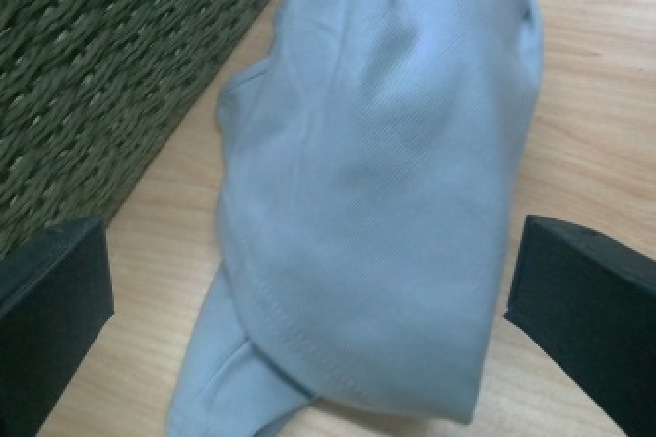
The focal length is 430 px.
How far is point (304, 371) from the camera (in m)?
0.139
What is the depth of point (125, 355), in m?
0.171
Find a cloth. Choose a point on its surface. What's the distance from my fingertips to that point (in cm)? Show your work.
Where the fingertips would meet: pixel (304, 233), depth ≈ 11.2 cm
Cloth: pixel (377, 191), depth ≈ 13.3 cm
Forward = object depth − fingertip depth = 13.3 − 11.2 = 2.1 cm
Right of the fingertips ≈ 2.4 cm
Down from the fingertips ≈ -1.1 cm
Straight-line distance = √(forward² + right² + down²) = √(2.1² + 2.4² + (-1.1)²) = 3.4 cm
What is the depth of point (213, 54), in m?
0.239
